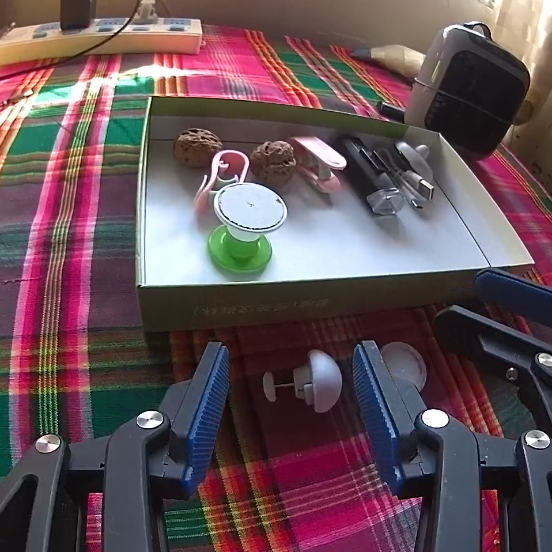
What's your best estimate of how long the pink clip at 317,158 is? -> 46 mm
Judging by the image, how wide do you think the pink clip at 317,158 is? -> 27 mm
Which one is closer up, the shallow box or the plaid cloth? -> the plaid cloth
Compute the depth of the pink clip at 317,158 in camera coordinates. -> 230 mm
